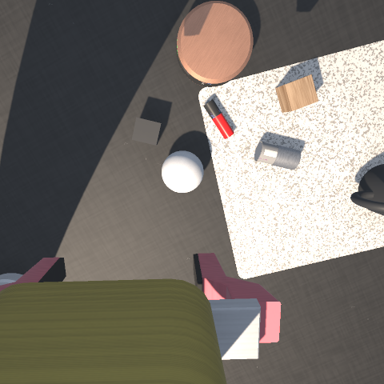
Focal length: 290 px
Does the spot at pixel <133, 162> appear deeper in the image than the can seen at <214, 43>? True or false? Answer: True.
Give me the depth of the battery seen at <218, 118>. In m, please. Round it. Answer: Around 0.36 meters.
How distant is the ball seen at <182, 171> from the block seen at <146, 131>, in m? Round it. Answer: 0.06 meters
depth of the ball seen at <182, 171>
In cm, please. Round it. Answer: Approximately 33 centimeters.
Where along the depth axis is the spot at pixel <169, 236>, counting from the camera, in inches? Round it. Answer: About 16 inches.
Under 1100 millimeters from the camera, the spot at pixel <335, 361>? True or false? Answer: True.
